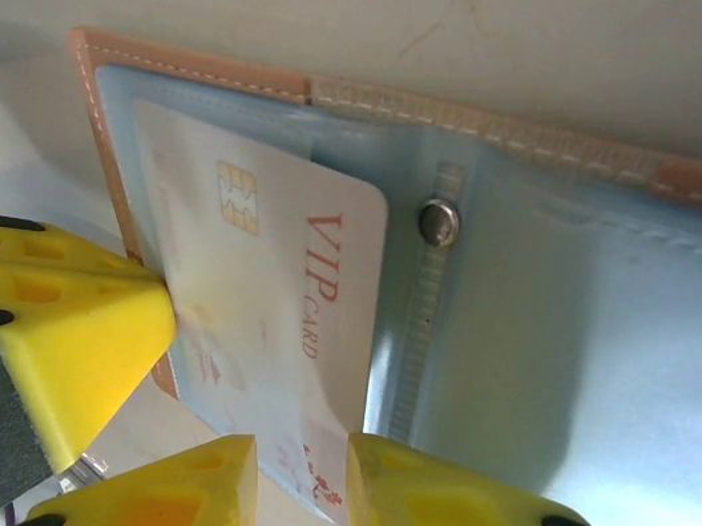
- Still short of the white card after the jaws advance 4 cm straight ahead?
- no
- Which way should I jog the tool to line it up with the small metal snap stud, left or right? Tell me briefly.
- My answer: right.
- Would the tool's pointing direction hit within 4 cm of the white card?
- yes
